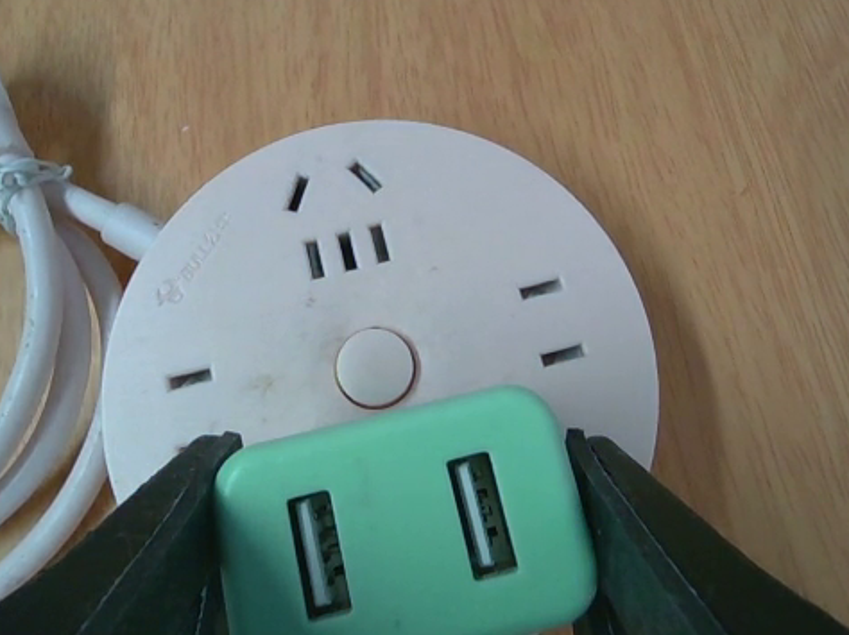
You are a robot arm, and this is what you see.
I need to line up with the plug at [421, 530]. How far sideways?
The left-right offset of the plug at [421, 530] with respect to the end effector is 0.2 cm to the right.
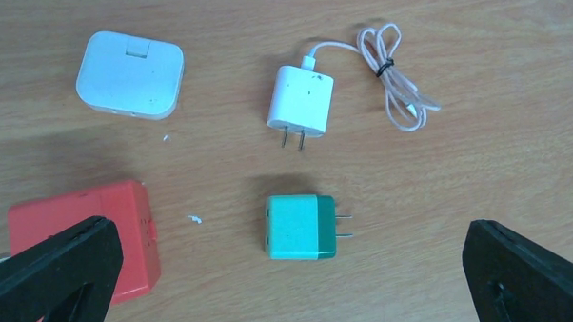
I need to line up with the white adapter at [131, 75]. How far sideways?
The left-right offset of the white adapter at [131, 75] with respect to the end effector is 11.2 cm to the left.
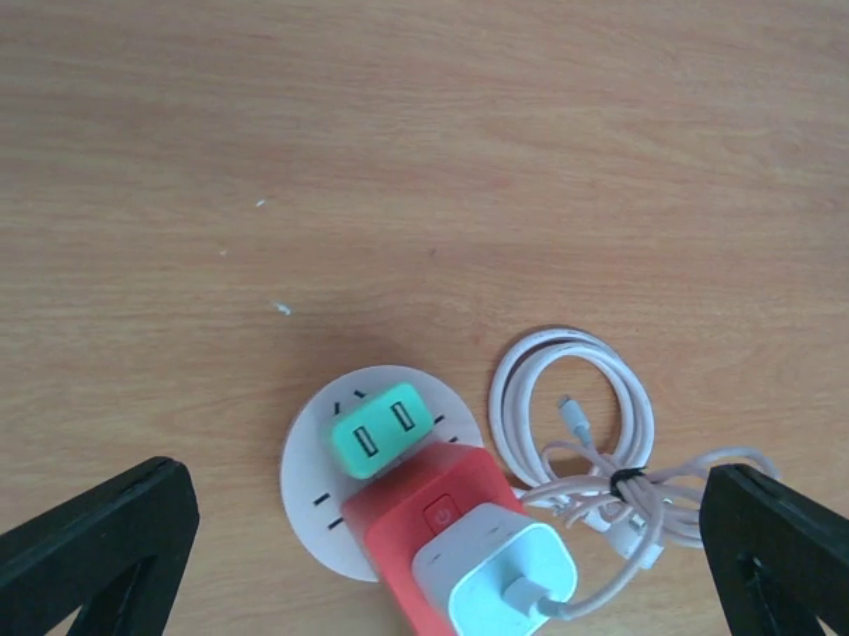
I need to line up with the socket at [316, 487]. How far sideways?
The left-right offset of the socket at [316, 487] with respect to the end effector is 6.1 cm to the left.
